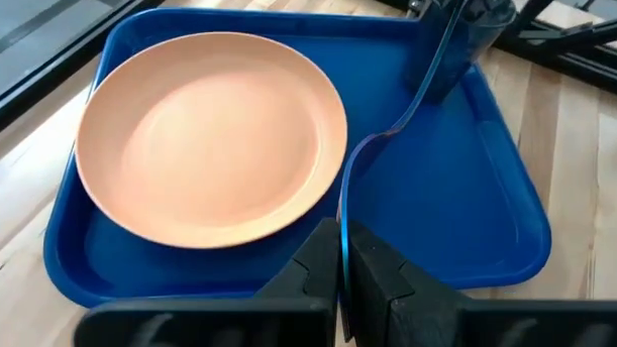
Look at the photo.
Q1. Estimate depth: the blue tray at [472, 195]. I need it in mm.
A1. about 347 mm

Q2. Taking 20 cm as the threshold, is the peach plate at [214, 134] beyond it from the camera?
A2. yes

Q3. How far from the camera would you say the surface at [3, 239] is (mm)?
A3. about 279 mm

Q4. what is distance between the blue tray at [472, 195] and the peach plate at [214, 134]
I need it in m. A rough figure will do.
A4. about 0.28 m

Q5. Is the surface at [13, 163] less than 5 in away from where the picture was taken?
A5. no

